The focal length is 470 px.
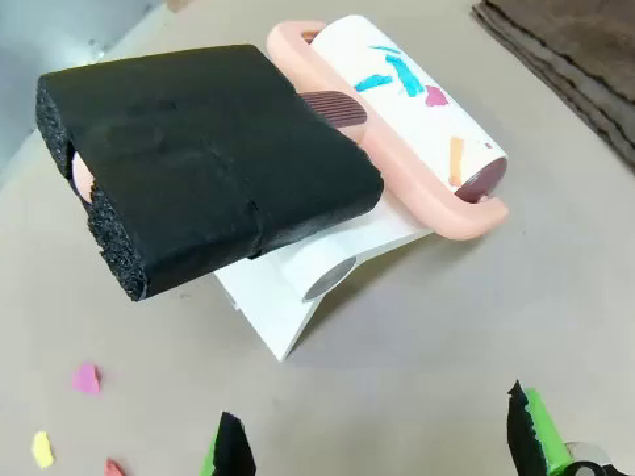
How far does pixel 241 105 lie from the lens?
0.478 feet

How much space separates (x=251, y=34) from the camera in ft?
0.96

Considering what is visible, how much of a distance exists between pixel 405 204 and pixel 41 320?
25.8 cm

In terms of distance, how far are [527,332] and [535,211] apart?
0.06m

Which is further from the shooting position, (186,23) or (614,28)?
(186,23)

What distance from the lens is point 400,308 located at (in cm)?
23.4

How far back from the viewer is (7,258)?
0.31 m

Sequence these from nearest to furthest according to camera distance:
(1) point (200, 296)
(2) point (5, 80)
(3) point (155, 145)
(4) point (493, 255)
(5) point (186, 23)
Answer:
1. (3) point (155, 145)
2. (4) point (493, 255)
3. (1) point (200, 296)
4. (5) point (186, 23)
5. (2) point (5, 80)

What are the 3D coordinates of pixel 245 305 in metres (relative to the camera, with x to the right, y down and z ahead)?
(-0.038, 0.035, 0.244)

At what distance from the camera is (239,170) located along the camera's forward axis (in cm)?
12.9

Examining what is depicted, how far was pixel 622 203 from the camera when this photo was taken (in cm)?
21.8

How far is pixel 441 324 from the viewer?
0.747ft

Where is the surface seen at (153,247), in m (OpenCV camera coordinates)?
(-0.037, 0.002, 0.103)

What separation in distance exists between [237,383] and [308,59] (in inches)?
6.58

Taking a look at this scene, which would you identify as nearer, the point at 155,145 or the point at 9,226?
the point at 155,145

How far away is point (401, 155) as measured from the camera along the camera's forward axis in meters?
0.18

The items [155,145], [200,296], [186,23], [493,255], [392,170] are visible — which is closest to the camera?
[155,145]

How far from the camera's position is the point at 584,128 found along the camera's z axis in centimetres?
23.1

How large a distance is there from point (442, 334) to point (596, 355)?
8.2 centimetres

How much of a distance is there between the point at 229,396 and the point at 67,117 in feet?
0.58

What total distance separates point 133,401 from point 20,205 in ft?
0.58

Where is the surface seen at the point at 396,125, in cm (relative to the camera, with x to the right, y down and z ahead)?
(3.1, -4.6, 18.7)

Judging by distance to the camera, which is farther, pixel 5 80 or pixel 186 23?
pixel 5 80
